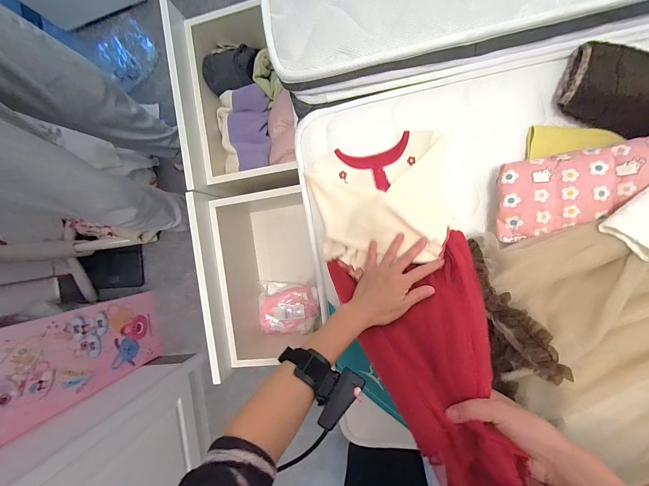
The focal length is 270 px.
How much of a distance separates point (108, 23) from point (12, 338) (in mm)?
1192

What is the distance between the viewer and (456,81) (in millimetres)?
474

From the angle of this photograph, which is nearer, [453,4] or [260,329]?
[453,4]

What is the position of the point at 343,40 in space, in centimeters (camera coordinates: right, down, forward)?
(3.2, -33.4, 45.0)

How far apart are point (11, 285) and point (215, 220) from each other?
0.843 metres

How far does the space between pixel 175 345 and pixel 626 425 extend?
126.3 cm

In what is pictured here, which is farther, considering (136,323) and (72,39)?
(72,39)

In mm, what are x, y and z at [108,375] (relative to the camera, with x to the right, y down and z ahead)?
(-718, 441, 909)

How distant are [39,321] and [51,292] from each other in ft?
1.460

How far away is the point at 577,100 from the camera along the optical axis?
41.2 cm

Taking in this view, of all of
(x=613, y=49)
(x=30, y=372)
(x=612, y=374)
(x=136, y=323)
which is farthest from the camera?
(x=136, y=323)

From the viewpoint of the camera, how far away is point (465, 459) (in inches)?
10.56

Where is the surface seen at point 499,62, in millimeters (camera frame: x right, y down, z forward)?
(287, -297, 449)

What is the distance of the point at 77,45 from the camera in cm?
116.1

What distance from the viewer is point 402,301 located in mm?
390

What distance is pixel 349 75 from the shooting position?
0.476 m

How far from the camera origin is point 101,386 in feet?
2.863

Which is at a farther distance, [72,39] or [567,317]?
[72,39]

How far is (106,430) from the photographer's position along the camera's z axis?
0.696 m

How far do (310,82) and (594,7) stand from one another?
0.429m

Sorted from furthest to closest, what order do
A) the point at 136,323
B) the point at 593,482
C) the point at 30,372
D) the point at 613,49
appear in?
the point at 136,323 → the point at 30,372 → the point at 613,49 → the point at 593,482

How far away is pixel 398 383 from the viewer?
0.329m

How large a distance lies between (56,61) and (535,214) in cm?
88.0
